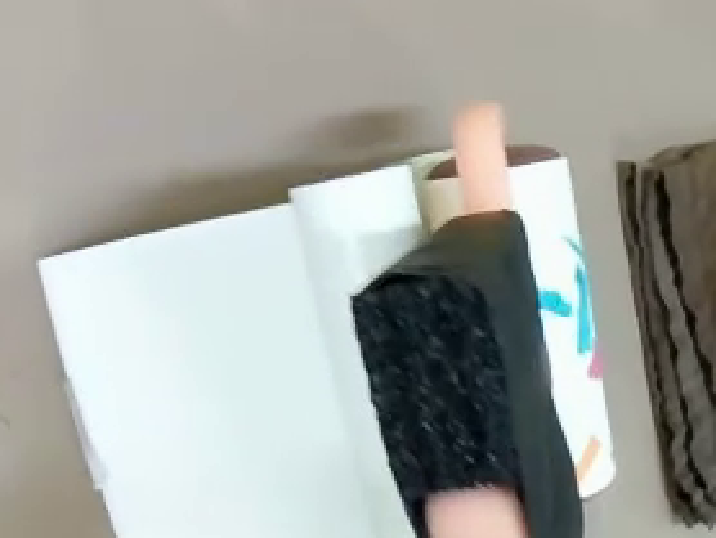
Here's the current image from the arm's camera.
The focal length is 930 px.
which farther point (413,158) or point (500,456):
point (413,158)
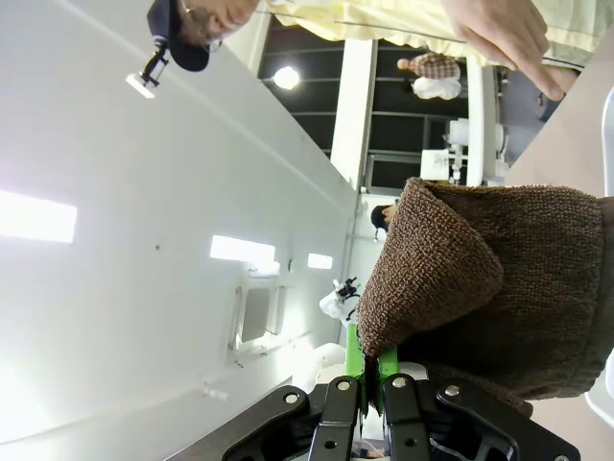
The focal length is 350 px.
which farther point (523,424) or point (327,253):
point (327,253)
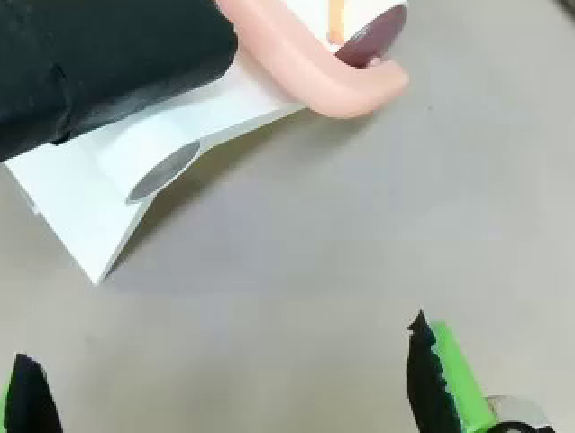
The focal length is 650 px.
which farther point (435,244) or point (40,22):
point (435,244)
